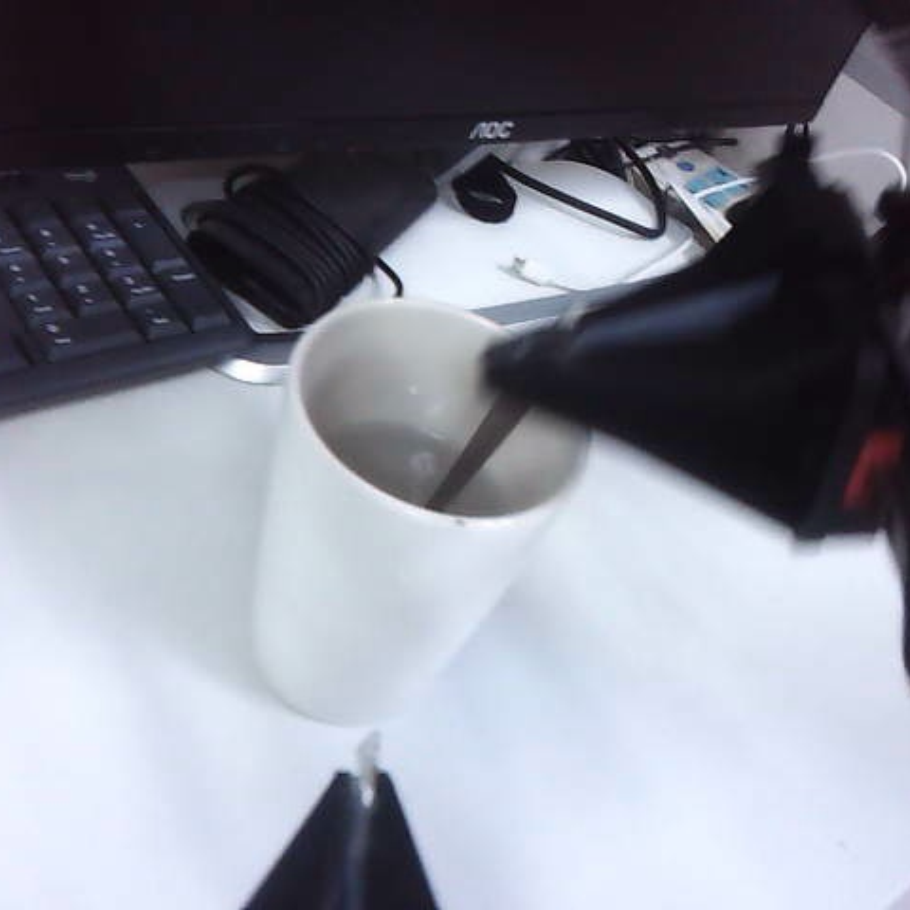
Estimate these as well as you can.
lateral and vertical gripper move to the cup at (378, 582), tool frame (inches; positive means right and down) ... (-0.4, 2.0)
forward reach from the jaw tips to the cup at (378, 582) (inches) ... 4.1
